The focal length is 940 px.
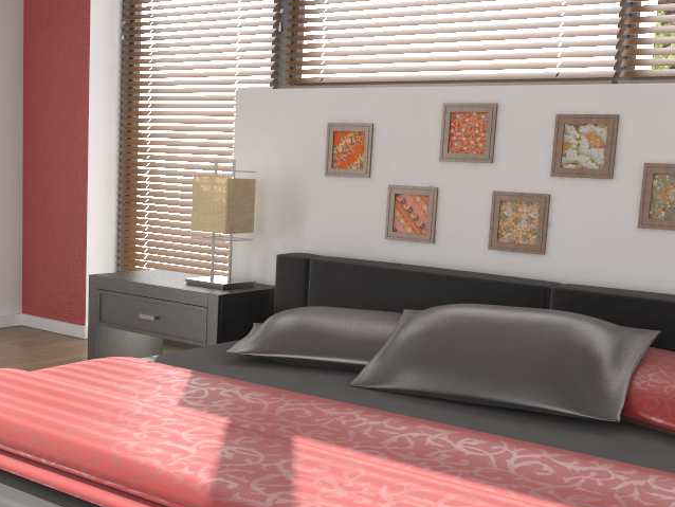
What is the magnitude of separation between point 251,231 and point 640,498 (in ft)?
7.34

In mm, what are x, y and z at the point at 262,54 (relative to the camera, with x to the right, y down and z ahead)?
(-330, -869, 4163)

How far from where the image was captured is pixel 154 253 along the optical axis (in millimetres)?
4550

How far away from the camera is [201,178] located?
3.61 meters

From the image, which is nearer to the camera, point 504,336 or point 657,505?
point 657,505

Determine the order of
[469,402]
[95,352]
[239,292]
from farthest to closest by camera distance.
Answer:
[95,352] > [239,292] > [469,402]

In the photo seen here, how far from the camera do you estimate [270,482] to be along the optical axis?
159 centimetres

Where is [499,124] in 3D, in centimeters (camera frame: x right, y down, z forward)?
(55, -43, 326)

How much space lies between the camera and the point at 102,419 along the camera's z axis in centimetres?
191

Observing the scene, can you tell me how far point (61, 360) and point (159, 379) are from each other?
6.11 feet

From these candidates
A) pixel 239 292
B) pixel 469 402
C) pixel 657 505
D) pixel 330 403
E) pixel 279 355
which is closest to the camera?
pixel 657 505

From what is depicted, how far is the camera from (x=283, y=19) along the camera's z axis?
4.11 m

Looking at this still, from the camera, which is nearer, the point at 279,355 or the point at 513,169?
the point at 279,355

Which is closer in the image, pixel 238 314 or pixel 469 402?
pixel 469 402

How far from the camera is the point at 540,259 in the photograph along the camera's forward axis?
320 cm

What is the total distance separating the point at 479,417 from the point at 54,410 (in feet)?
3.37

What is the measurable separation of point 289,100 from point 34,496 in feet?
7.92

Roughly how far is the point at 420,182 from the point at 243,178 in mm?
818

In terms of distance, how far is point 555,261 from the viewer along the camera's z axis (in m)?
3.17

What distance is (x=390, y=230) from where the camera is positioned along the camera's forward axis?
11.5ft

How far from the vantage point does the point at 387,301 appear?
3.31 metres

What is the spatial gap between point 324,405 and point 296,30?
2.27 meters

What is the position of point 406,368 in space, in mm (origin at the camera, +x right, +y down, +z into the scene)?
(185, 309, 2517)
